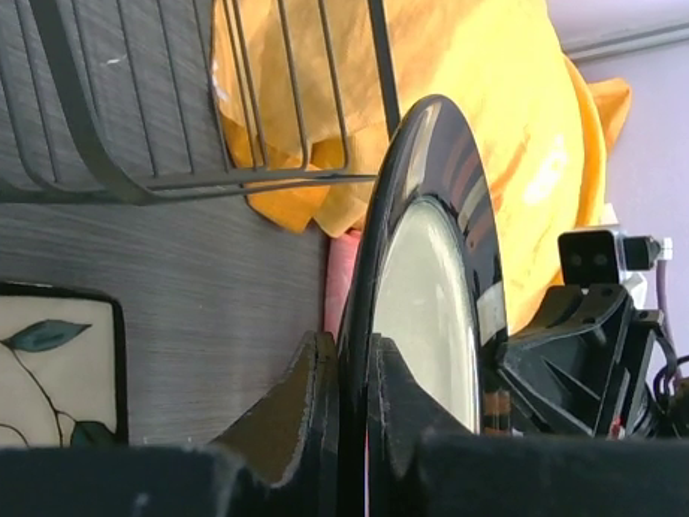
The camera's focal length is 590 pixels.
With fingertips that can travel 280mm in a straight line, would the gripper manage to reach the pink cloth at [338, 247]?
no
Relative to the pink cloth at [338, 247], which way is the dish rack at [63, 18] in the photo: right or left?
left
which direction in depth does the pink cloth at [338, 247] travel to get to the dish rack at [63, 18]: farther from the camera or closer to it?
closer
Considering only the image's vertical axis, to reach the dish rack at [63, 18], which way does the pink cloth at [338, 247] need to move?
up
